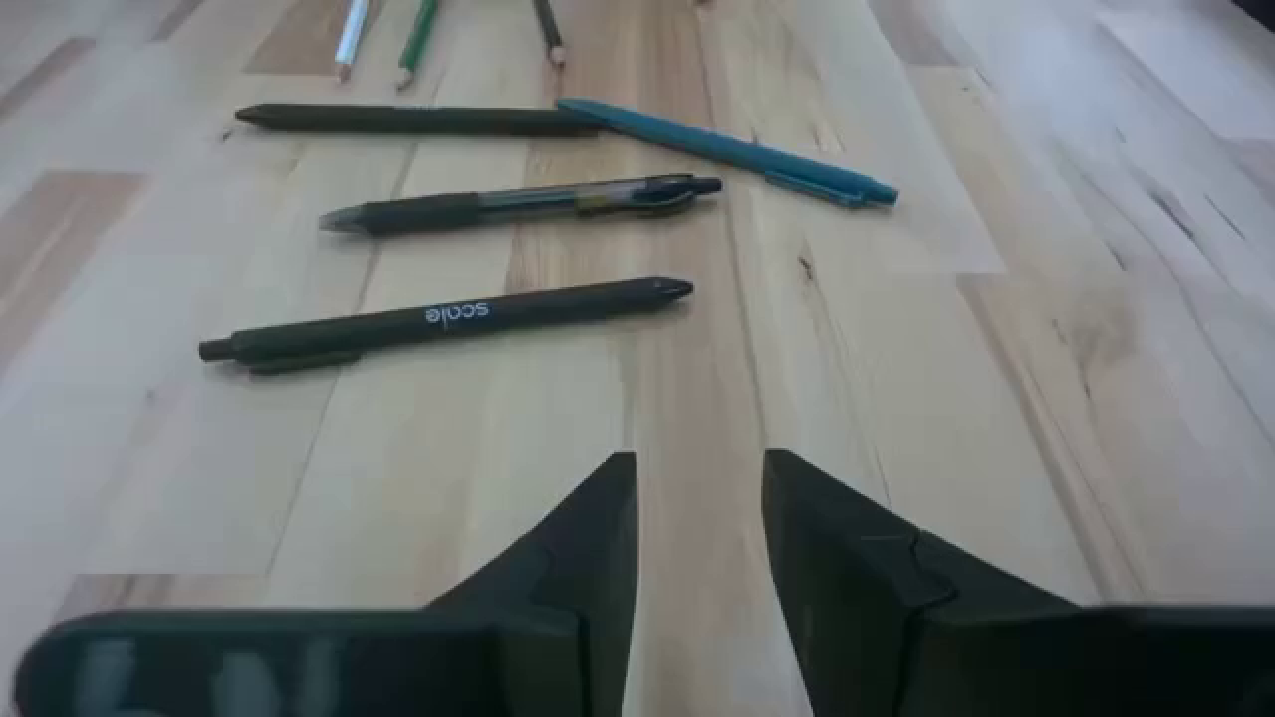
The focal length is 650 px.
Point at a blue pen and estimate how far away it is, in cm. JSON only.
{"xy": [793, 172], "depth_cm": 25.0}
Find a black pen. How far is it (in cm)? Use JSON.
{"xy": [289, 347], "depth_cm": 18.4}
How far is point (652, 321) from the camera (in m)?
0.205
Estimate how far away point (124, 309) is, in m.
0.198
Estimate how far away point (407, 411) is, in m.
0.180
